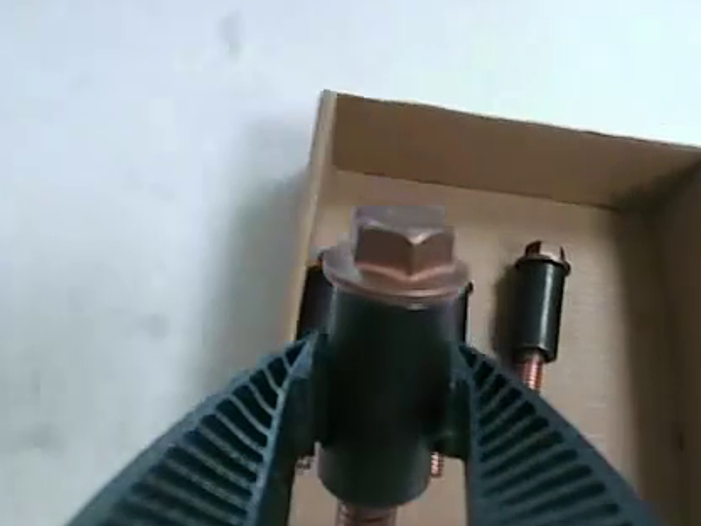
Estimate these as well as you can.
| closer one (the point at <7, 75>, the cardboard box at pixel <695, 317>) | the cardboard box at pixel <695, 317> |
| deeper of the bolt at pixel <395, 250> and the table at pixel <54, 166> | the table |
| the point at <125, 81> depth value | 30.6 cm |
| est. distance the point at <423, 128> to the bolt at pixel <395, 250> | 15.8 cm |
| the point at <548, 68> distance from viewpoint | 33.1 cm |
| the point at <533, 48> camera distance | 33.4 cm |
